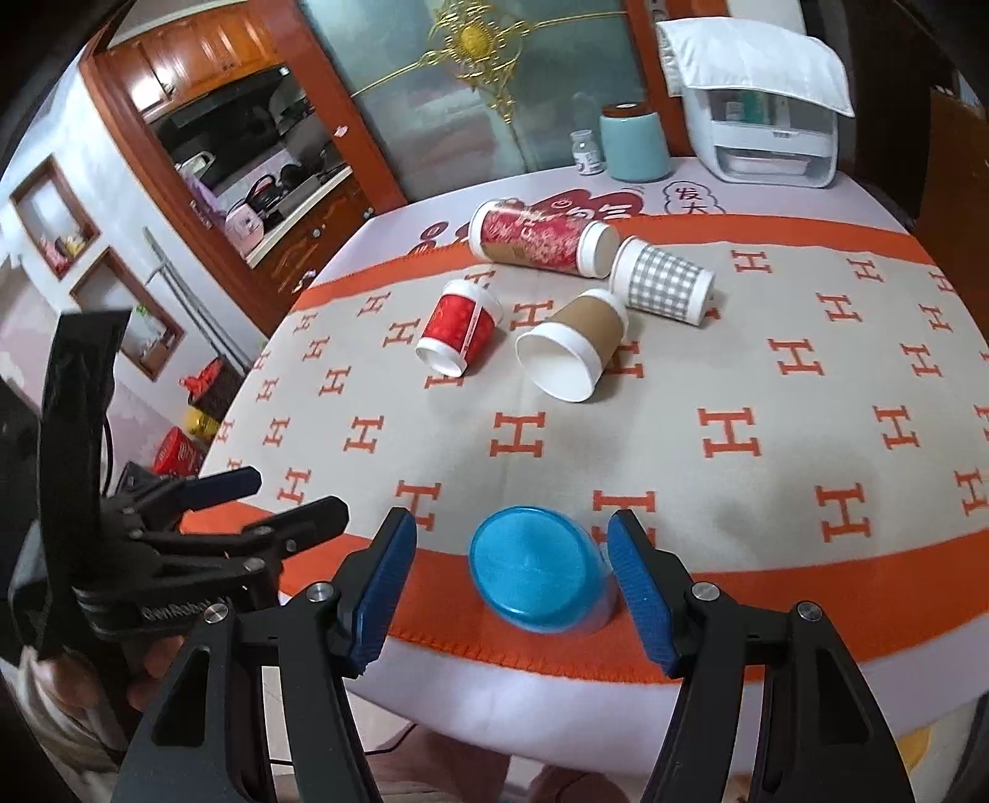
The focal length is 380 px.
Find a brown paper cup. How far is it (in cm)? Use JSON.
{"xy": [564, 355], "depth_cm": 30.3}
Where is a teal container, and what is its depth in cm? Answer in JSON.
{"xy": [633, 140], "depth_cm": 47.0}
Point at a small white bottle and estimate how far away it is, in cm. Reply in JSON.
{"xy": [588, 160], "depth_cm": 57.5}
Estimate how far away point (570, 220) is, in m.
0.38
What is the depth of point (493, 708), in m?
0.21
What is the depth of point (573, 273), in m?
0.41
